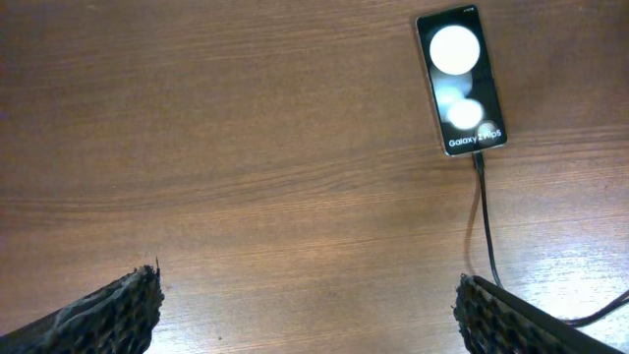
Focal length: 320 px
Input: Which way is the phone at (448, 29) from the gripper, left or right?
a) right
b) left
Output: a)
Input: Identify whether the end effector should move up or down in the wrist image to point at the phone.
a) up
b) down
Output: a)
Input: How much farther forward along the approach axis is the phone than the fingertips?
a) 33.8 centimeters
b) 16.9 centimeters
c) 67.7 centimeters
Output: a)
